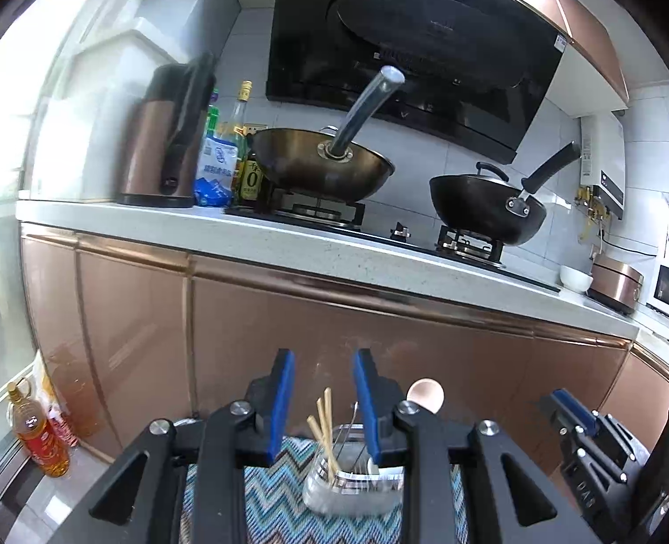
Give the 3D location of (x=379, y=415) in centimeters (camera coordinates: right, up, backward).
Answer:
(1.4, -4.5, -7.6)

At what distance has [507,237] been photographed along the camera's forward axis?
1.777 ft

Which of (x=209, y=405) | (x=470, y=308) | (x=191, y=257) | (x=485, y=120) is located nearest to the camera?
(x=191, y=257)

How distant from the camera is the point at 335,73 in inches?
26.24

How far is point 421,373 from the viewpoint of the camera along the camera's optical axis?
0.38 meters

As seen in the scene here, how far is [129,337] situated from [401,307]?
43.8cm

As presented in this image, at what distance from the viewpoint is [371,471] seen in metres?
0.24

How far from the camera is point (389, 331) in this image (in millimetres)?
357

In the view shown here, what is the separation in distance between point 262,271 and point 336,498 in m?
0.30

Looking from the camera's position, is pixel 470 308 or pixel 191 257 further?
pixel 470 308

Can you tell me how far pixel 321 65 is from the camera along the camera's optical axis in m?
0.64

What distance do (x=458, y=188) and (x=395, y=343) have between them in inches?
14.65

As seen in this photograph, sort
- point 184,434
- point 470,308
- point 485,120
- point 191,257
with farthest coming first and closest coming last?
point 485,120, point 470,308, point 191,257, point 184,434

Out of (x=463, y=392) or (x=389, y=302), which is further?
(x=463, y=392)

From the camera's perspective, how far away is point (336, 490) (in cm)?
23.4

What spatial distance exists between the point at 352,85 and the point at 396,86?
0.59m

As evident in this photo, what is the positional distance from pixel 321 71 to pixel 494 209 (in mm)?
628

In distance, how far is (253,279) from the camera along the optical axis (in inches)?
13.11

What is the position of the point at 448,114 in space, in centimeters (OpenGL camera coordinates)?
(37.6, 51.7, -72.5)

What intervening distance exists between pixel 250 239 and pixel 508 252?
100.7 cm

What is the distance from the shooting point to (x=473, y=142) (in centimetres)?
77.8

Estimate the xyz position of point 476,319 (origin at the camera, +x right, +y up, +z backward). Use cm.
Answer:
(21.0, -6.7, -35.8)

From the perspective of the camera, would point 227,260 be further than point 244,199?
No
